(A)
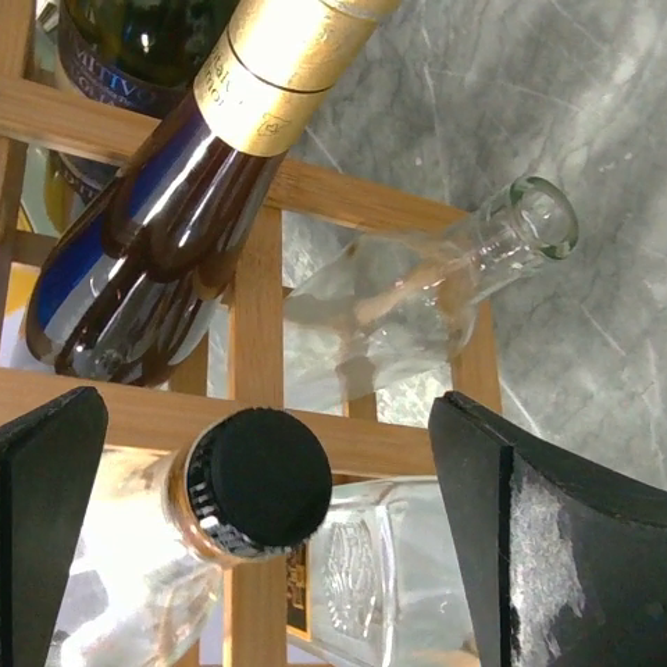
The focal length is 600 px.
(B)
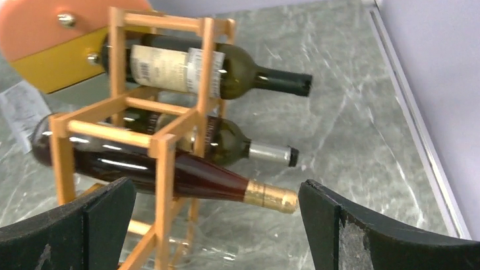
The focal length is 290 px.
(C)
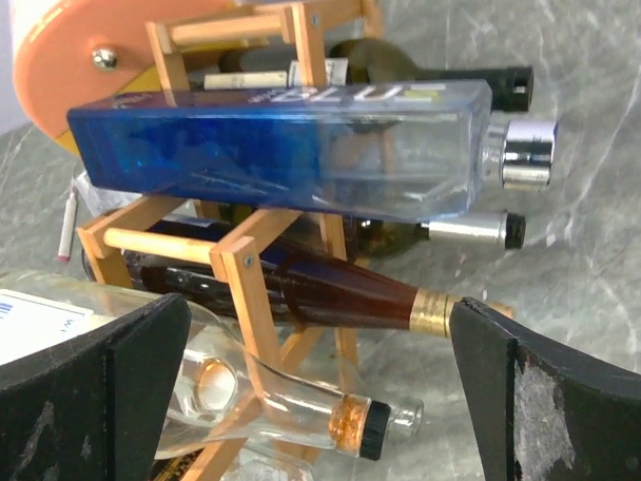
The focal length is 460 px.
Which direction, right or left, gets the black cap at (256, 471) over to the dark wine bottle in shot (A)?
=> left
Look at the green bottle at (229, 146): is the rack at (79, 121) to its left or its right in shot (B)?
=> left
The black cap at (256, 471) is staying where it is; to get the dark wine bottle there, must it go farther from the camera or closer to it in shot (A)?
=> closer
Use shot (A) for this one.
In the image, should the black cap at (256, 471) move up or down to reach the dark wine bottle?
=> up
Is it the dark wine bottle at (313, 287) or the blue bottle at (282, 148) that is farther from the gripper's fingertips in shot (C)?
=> the dark wine bottle
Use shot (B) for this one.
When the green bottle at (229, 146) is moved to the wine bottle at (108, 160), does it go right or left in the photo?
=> left
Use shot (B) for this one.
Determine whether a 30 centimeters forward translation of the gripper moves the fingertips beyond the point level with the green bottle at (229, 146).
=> yes
